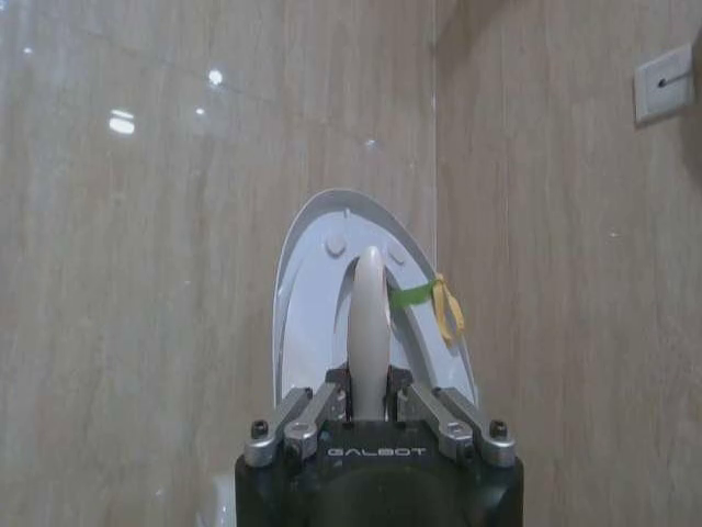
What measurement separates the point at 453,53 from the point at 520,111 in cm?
33.4

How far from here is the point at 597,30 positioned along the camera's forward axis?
81.7cm

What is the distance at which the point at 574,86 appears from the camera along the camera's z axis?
2.807ft

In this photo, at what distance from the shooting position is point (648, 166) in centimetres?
72.1

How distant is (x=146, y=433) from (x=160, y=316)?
164mm

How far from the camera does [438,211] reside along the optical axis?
3.902 feet

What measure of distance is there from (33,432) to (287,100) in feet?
2.321

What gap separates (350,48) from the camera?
1.039 m

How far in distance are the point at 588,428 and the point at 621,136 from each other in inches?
19.27

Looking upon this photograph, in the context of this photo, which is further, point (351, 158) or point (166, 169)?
point (351, 158)

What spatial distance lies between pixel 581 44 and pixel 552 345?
0.549m

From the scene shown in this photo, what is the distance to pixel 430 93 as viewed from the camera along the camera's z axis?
4.049ft

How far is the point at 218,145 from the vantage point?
794 mm

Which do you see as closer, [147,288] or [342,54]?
[147,288]

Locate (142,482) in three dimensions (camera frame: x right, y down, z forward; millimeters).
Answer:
(-385, 295, 646)

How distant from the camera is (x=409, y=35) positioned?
3.945 feet

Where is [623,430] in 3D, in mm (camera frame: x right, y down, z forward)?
(567, 258, 736)

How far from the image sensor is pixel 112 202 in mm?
671

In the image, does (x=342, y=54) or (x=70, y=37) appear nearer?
(x=70, y=37)

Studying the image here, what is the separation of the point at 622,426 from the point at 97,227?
3.567 feet

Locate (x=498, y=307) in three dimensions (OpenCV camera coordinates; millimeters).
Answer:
(412, 87, 1004)

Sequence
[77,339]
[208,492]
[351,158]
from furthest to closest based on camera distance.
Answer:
[351,158], [208,492], [77,339]

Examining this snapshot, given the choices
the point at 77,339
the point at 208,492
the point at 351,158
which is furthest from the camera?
the point at 351,158
